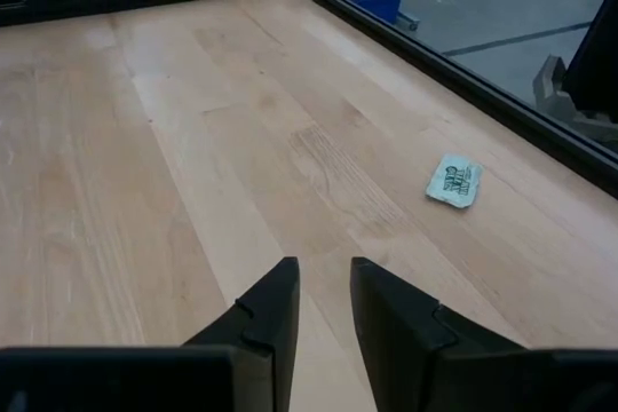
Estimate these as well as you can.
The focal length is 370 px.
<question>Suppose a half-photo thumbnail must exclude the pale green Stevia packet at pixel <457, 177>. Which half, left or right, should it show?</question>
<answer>left</answer>
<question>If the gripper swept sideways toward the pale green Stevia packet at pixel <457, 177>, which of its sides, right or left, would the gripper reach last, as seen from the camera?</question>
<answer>right</answer>
